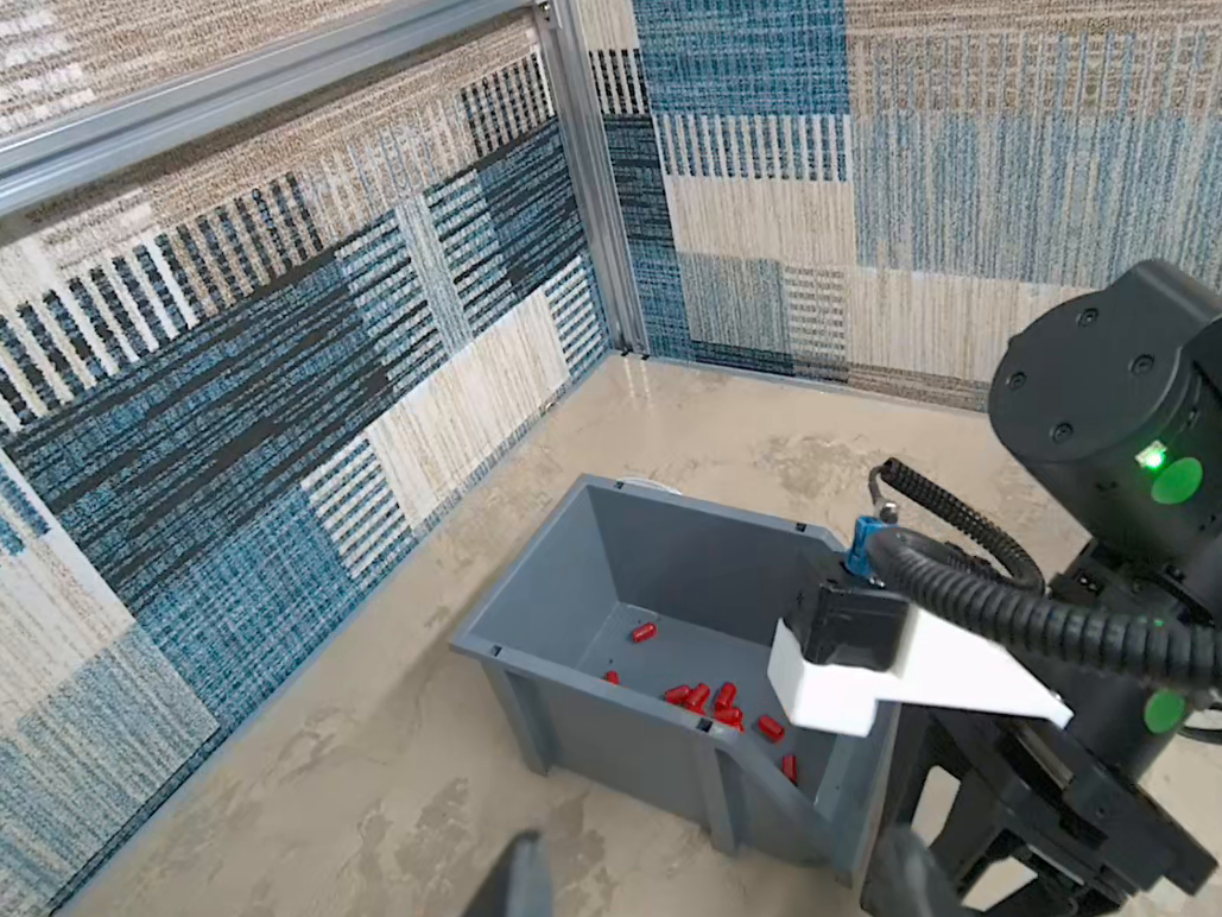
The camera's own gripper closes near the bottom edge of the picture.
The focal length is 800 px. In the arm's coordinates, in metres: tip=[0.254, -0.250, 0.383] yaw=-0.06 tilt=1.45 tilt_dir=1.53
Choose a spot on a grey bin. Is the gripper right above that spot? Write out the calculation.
Grey bin: pixel (605, 754)
Spot straight below the gripper: below the image
Gap right in the image: about -0.123 m
Gap up in the image: about 0.242 m
Image right, in the arm's axes = (cos(yaw), sin(yaw)) = (cos(-0.06), sin(-0.06)) = (0.998, -0.060)
Image up, in the arm's axes = (-sin(yaw), cos(yaw)) = (0.060, 0.998)
Move = gap right * image right + gap up * image up = -0.123 * (0.998, -0.060) + 0.242 * (0.060, 0.998) = (-0.108, 0.249) m
Target = tip + move = (0.254, -0.250) + (-0.108, 0.249) = (0.146, -0.001) m
Length of the move = sqrt((-0.108)^2 + 0.249^2) = 0.271 m
Lined up (within 0.02 m)? 0.271 >= 0.02, so no
